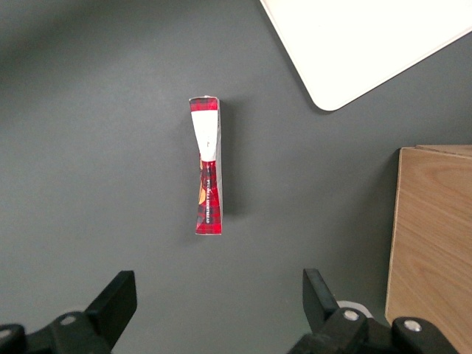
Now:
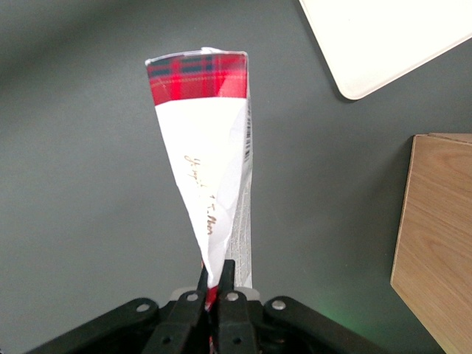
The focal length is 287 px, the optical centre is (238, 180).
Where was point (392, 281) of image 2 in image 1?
[387, 313]
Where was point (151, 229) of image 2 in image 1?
[116, 255]
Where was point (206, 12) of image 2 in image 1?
[166, 22]
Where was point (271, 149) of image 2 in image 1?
[242, 166]
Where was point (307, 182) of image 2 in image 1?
[284, 202]
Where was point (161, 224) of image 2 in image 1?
[126, 250]
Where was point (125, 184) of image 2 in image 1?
[86, 206]
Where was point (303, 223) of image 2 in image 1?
[282, 247]
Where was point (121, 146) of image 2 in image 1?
[81, 165]
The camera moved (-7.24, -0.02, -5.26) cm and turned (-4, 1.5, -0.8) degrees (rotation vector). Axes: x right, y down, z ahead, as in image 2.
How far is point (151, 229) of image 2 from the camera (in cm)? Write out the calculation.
Same point in image 1: (116, 255)
Lens distortion: small
With the camera's turn undone = (116, 255) rotated by (4, -1.5, 0.8) degrees = (108, 233)
Parallax in x = 108 - 151 = -43 px
Pixels from centre = 108 - 238 = -130 px
Depth = (focal length * move right - pixels from centre * move ahead) / parallax = (287 * (-7.24) - (-130) * (-5.26)) / (-43) = (-2077.88 - 683.8) / (-43) = -2761.68 / (-43) = 64.2 cm
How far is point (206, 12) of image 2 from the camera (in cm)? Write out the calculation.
Same point in image 1: (166, 22)
Lens distortion: small
With the camera's turn undone = (166, 22) rotated by (4, -1.5, 0.8) degrees = (157, -8)
Parallax in x = 157 - 206 = -49 px
Pixels from centre = 157 - 238 = -81 px
Depth = (focal length * move right - pixels from centre * move ahead) / parallax = (287 * (-7.24) - (-81) * (-5.26)) / (-49) = (-2077.88 - 426.06) / (-49) = -2503.94 / (-49) = 51.1 cm
